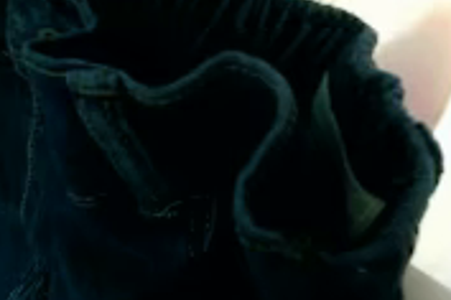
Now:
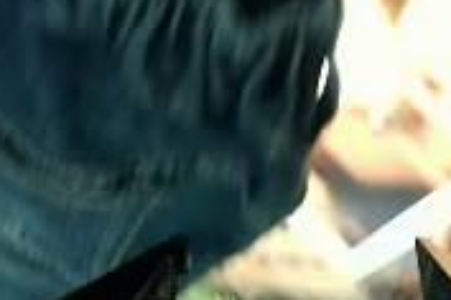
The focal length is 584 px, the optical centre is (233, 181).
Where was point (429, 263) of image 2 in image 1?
on the gripper
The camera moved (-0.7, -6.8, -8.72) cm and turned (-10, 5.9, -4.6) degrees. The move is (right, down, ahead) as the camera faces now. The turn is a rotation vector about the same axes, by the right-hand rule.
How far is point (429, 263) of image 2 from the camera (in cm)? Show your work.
Match in image 1: it moves with the camera, so can't triangulate
Depth by eye ≈ 14.8 cm
